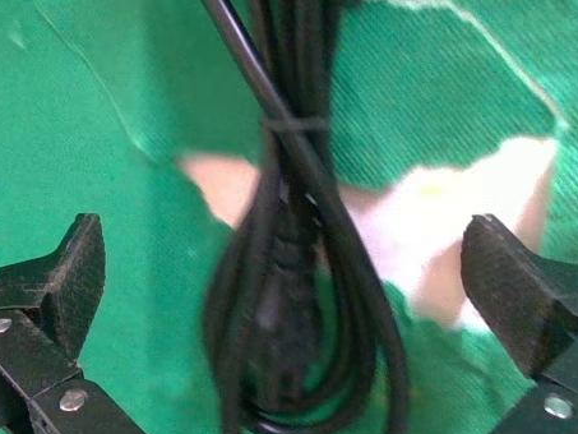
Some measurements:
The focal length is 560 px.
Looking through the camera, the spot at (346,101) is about 166mm away.
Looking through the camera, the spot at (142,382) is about 207mm away.
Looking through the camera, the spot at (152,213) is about 188mm away.
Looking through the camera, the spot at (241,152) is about 176mm away.
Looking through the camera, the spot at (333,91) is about 166mm away.
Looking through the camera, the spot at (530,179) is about 159mm away.
